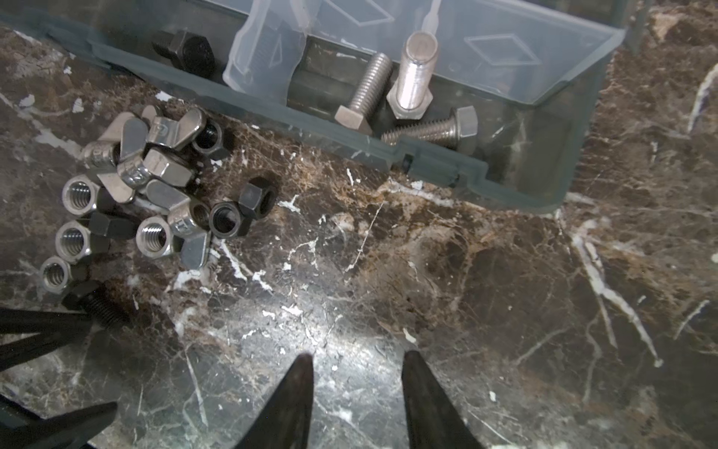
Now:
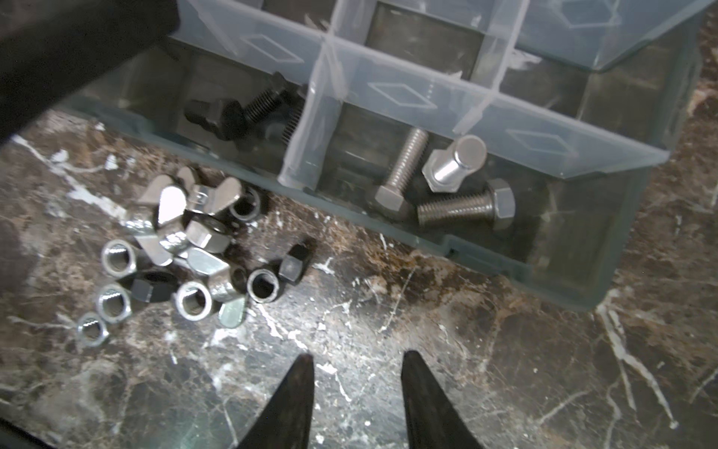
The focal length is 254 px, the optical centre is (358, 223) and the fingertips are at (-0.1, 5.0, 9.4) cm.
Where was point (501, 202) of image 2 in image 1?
[463, 121]
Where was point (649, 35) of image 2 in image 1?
out of view
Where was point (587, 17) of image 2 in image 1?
out of view
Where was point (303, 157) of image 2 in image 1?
[253, 61]
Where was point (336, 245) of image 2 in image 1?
[302, 182]
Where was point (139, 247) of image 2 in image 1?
[101, 185]
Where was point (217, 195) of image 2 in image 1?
[178, 127]
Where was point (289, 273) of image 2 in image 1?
[248, 200]
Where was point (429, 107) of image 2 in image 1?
[387, 21]
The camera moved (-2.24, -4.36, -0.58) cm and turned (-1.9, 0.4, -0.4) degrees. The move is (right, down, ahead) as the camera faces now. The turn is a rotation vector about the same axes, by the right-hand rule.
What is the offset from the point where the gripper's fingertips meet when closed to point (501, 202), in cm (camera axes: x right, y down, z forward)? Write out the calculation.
In image 1: (463, 121)
Lens distortion: small
Corrected for the turn = (463, 121) rotated by (1.9, -0.4, 0.4) degrees = (463, 112)
Parallax in y = 112 - 202 = -90 px
Pixels from centre = 112 - 223 = -111 px
Depth = (focal length * move down - pixels from centre * move ahead) / parallax = (254 * (-4.36) - (-111) * (-0.58)) / (-90) = (-1107.44 - 64.38) / (-90) = -1171.82 / (-90) = 13.0 cm
Right of the camera = (x - centre x) * depth / focal length = (501 - 358) * 13.0 / 254 = 7.3 cm
Down from the camera = (y - centre y) * depth / focal length = (202 - 223) * 13.0 / 254 = -1.1 cm
From the fingertips = (right, down, depth) - fingertips = (7.3, -1.1, 13.0) - (-0.1, 5.0, 9.4) = (7.4, -6.1, 3.6) cm
Between the fingers? no
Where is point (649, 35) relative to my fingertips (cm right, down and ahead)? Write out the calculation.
In image 1: out of view, so can't triangulate
Depth ~ 12.3 cm
Right of the camera ~ 14.1 cm
Down from the camera ~ -8.6 cm
From the fingertips = (right, down, depth) - fingertips = (14.1, -8.6, 12.3) - (-0.1, 5.0, 9.4) = (14.2, -13.6, 2.9) cm
Between the fingers? no
